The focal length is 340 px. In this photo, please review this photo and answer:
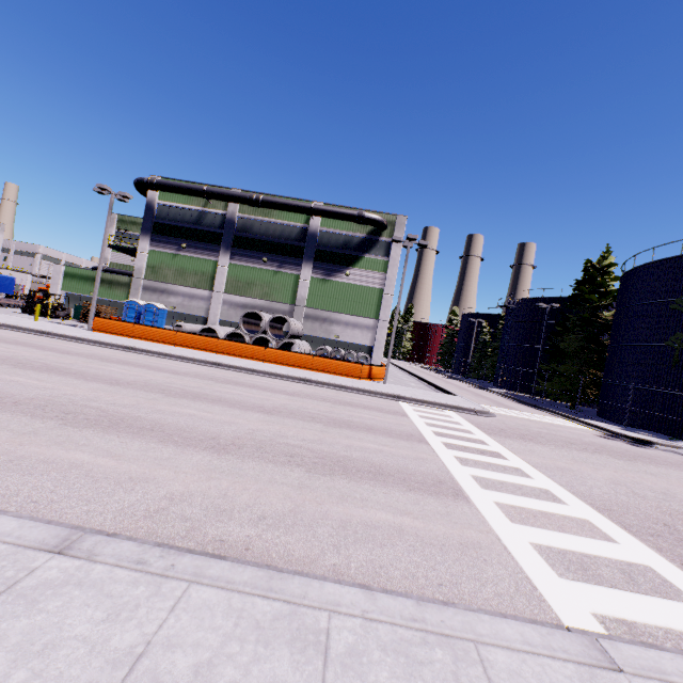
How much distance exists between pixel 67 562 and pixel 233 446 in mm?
4269

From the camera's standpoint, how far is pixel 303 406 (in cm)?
1266

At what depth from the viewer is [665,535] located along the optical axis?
6.60 m

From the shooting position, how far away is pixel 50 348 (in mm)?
15477

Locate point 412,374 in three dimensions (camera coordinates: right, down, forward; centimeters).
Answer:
(890, 408, 4281)

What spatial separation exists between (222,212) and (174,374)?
76.6 feet

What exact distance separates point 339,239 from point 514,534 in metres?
30.0

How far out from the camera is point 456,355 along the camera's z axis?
68.3 m

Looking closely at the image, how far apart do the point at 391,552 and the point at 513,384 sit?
148 feet

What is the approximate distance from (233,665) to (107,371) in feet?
42.4

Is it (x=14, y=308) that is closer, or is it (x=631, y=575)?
(x=631, y=575)

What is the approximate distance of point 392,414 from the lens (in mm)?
14055

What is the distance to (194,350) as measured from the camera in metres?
23.1

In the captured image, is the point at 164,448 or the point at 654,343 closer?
the point at 164,448

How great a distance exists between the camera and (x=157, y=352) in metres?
19.1

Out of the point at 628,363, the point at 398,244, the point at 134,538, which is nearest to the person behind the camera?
the point at 134,538

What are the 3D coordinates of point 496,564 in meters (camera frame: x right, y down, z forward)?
(2.10, 3.01, 4.62)

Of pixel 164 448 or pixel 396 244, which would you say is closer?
pixel 164 448

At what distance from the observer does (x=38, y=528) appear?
3326 millimetres

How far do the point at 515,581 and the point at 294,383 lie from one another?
1434 cm

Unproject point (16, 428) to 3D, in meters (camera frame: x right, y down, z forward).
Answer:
(-5.94, 1.59, 6.25)

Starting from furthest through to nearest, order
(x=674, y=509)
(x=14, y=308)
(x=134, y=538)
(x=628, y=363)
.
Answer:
(x=14, y=308), (x=628, y=363), (x=674, y=509), (x=134, y=538)

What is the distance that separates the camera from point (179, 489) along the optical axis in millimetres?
5113
